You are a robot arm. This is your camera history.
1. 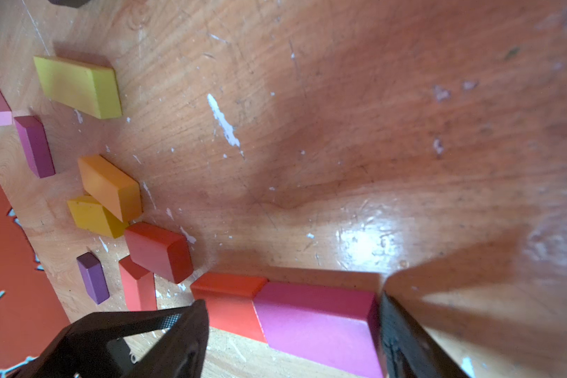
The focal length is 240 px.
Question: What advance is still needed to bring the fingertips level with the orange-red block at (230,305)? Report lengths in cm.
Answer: ~2.4 centimetres.

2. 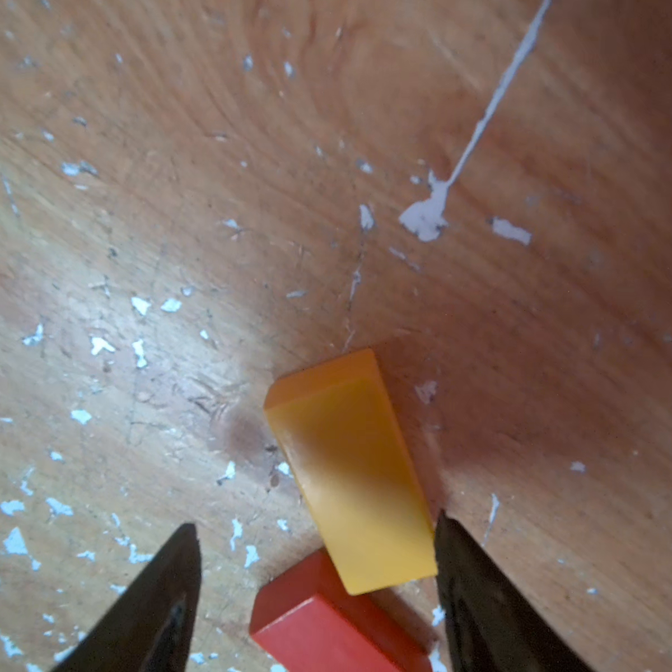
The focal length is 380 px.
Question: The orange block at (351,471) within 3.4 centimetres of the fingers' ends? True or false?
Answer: True.

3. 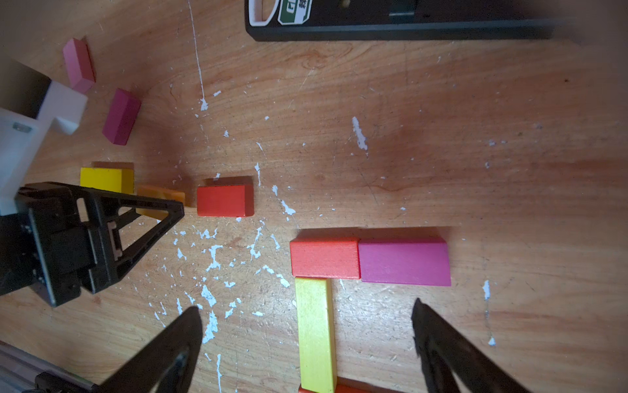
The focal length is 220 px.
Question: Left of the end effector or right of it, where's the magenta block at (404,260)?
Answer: Right.

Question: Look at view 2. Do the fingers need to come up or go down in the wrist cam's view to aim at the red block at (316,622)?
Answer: Down.

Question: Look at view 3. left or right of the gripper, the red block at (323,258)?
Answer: Right.

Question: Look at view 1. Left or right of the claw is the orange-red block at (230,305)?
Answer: Left.

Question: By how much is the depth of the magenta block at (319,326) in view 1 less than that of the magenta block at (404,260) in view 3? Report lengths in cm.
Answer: 6.1 centimetres.

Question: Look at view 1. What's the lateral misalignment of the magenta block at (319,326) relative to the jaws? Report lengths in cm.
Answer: Right: 1.0 centimetres.

